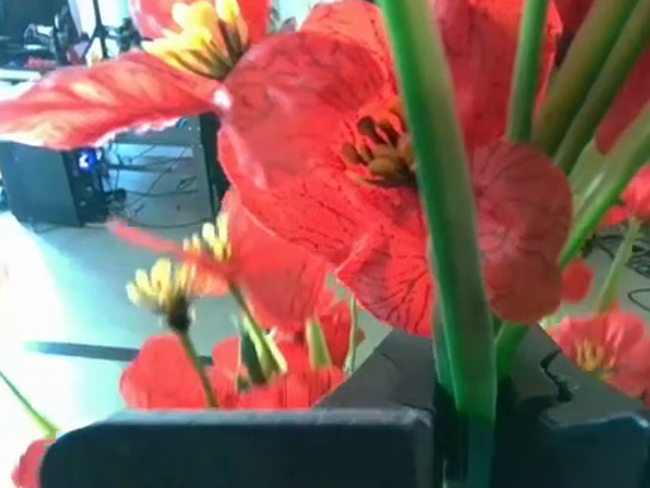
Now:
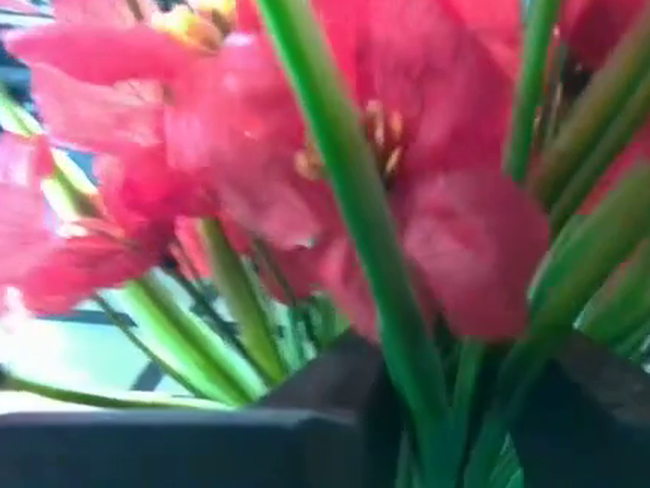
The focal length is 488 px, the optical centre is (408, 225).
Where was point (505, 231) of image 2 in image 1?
moved
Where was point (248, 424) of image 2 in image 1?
on the gripper
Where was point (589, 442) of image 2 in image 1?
on the gripper
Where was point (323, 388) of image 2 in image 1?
on the gripper
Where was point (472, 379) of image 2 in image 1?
moved
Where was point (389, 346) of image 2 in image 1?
on the gripper
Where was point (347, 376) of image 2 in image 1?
on the gripper
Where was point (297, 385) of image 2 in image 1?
on the gripper
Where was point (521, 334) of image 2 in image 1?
on the gripper
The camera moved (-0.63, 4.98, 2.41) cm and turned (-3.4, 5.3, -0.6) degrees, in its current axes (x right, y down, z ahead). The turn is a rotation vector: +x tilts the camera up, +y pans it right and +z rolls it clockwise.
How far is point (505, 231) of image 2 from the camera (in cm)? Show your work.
In image 1: it moved, so can't triangulate
Depth ≈ 7.4 cm
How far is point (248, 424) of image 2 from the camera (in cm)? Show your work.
In image 1: it moves with the camera, so can't triangulate
Depth ≈ 3.5 cm
